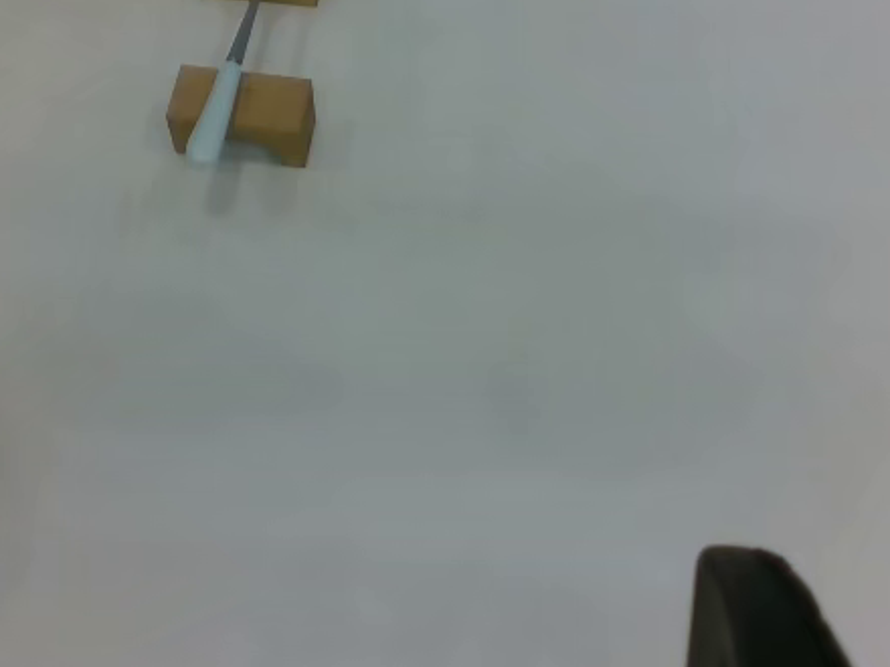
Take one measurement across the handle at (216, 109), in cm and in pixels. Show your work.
Actual size ≈ 4.9 cm
Endpoints: (199, 163), (232, 61)
Size in pixels = √((232 - 199)² + (163 - 61)²) = 107 px
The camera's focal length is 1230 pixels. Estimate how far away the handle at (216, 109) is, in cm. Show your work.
Depth = focal length × actual size / size in pixels = 1230 × 4.9 / 107 = 56.3 cm
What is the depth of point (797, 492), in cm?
48.8
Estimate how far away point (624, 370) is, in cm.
51.5
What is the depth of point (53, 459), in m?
0.499
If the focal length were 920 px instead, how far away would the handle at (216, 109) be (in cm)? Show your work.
Depth = focal length × actual size / size in pixels = 920 × 4.9 / 107 = 42.1 cm
